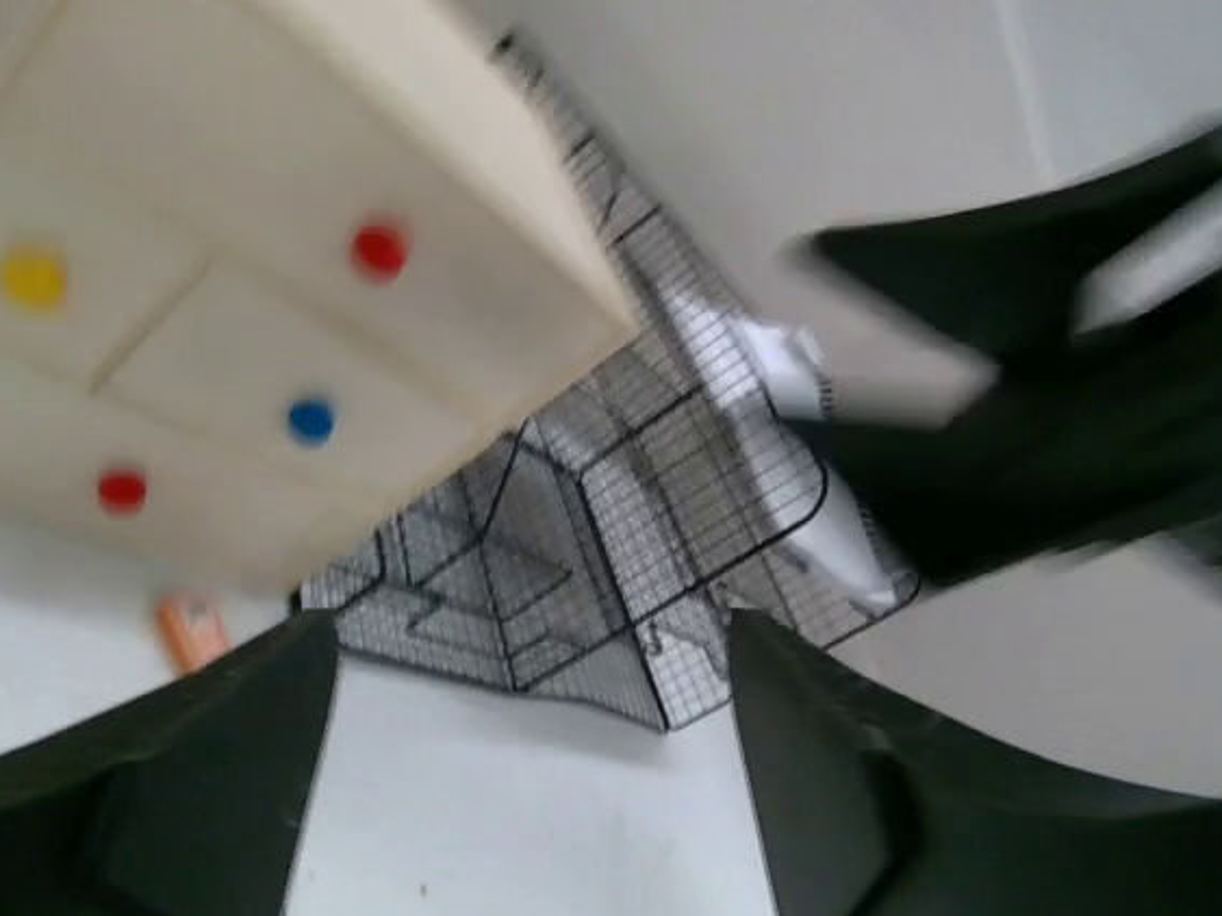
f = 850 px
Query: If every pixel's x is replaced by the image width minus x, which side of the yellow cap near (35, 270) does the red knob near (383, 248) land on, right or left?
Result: Left
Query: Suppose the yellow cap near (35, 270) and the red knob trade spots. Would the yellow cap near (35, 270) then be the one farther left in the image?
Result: No
